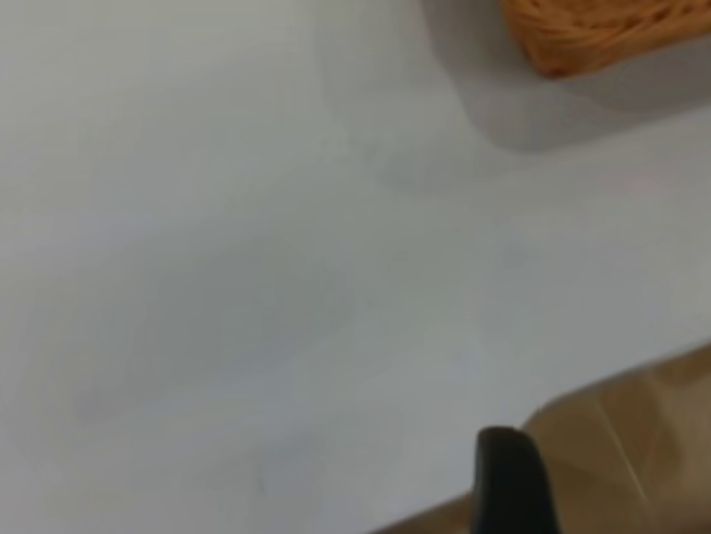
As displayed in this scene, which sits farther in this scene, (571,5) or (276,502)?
(571,5)

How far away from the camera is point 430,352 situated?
0.409m

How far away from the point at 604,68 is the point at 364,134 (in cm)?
13.4

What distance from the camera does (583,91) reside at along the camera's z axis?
1.531ft

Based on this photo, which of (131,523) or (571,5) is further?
(571,5)

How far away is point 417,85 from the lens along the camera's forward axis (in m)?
0.465

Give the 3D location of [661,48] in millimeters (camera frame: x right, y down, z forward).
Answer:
(161, -115, 470)

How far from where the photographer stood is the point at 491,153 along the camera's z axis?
1.480ft

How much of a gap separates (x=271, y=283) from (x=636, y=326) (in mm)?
174

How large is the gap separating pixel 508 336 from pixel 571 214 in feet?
0.241

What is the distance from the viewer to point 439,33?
478mm

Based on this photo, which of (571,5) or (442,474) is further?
(571,5)

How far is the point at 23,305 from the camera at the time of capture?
0.415 m

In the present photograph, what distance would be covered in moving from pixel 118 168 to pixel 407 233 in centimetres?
14.7

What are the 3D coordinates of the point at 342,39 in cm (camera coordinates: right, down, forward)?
(-0.7, -12.1, 47.5)

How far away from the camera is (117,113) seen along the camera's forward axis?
456 millimetres

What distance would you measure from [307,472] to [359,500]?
0.084 ft

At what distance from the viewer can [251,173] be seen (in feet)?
1.457

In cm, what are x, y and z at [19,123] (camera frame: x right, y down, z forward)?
(-17.0, -7.3, 45.5)

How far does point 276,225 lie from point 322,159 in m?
0.043

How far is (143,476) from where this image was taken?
384 millimetres
